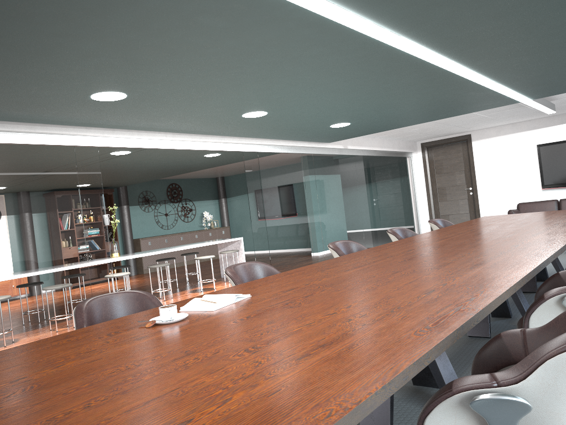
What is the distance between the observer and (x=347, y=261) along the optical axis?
3095mm

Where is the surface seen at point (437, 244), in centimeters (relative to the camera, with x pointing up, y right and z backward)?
(-23, 110, -349)

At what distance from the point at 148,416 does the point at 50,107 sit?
10.7ft

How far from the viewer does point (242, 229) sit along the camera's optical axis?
13.7m

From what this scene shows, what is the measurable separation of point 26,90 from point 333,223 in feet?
17.2

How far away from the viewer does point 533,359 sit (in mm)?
1047

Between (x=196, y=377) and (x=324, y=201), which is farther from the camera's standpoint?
(x=324, y=201)

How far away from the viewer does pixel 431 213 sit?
33.8ft

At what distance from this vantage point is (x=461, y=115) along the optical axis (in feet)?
24.6

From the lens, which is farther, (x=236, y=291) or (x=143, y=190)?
(x=143, y=190)

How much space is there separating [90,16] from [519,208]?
807cm

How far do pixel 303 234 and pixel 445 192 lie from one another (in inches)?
173

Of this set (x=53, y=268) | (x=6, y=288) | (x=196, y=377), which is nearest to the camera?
(x=196, y=377)

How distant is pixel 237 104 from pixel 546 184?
22.6ft

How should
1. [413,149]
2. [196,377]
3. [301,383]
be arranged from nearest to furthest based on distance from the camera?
[301,383] < [196,377] < [413,149]

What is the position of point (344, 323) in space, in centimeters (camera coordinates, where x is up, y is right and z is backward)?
(-34, 19, -151)

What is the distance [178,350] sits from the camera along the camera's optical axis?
1.42 m

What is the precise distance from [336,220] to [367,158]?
1.64 m

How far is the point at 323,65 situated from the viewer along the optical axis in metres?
3.38

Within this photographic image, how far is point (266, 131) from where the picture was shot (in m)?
5.87

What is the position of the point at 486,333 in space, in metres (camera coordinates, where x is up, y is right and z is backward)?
(-0.86, 1.44, -3.48)

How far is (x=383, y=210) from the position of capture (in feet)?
29.8
